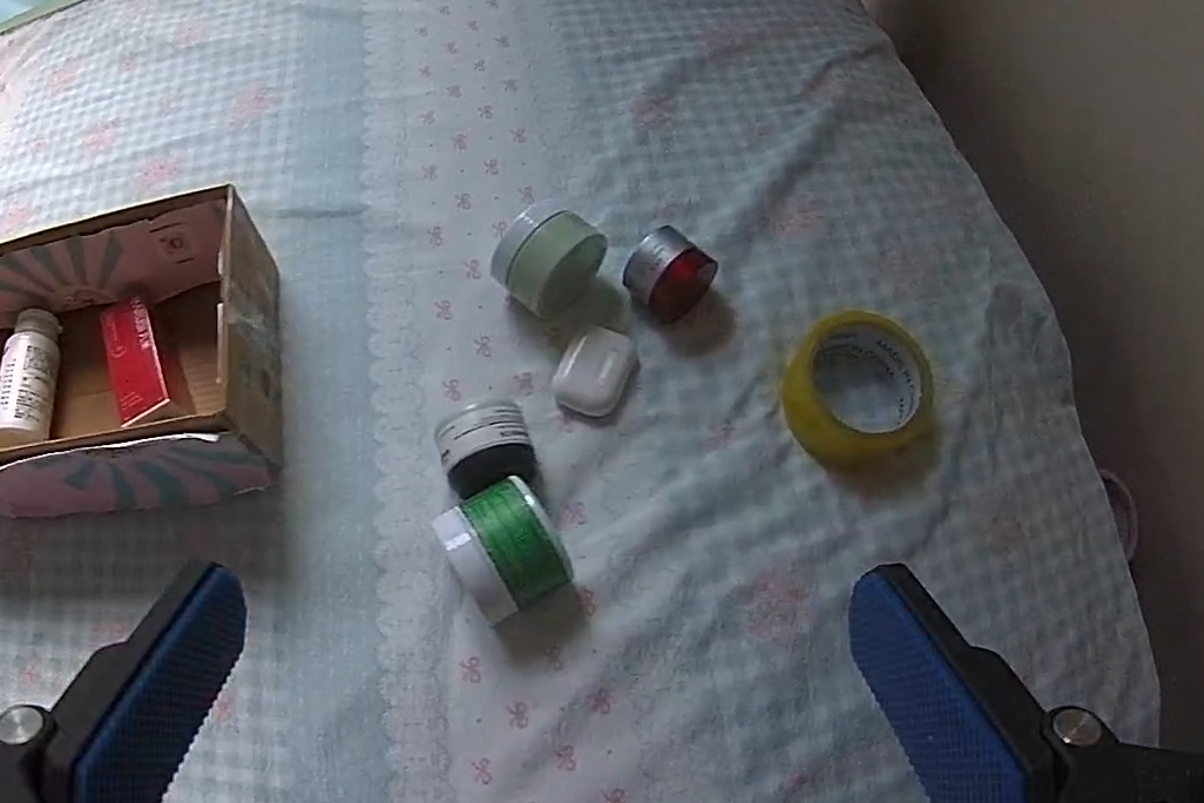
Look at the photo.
If a spotlight crossed the photo starting at the right edge, would it light the yellow tape roll after or before lighting the centre?
1. after
2. before
2
If the yellow tape roll and the pale green jar traded places in a tray, with the pale green jar moving to where the yellow tape roll is, which way in the image would the pale green jar move, left or right?
1. left
2. right
2
If this photo were flipped top-to-bottom, would the silver lid seen at (x=657, y=267) be to the left or right of the white lid seen at (x=469, y=567)?
1. left
2. right
2
With x set to the silver lid seen at (x=657, y=267)'s center column, would img[:, :x] contain the white lid seen at (x=469, y=567)'s center?
1. no
2. yes
2
